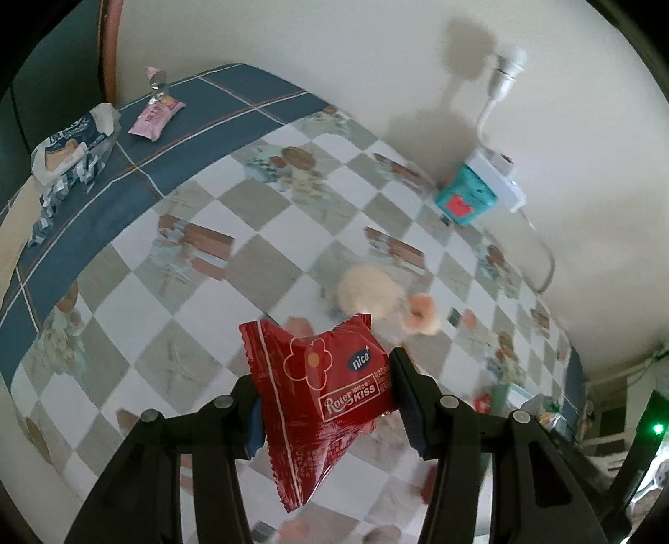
**what is distance of the spot at pixel (457, 234) to the camera**
Around 15.6 inches.

**Guess how far the spot at pixel (327, 361) is from the lens.**
Around 3.7 inches.

**How far away does the spot at pixel (532, 301) sit from the point where this was shot?**
Around 16.8 inches.

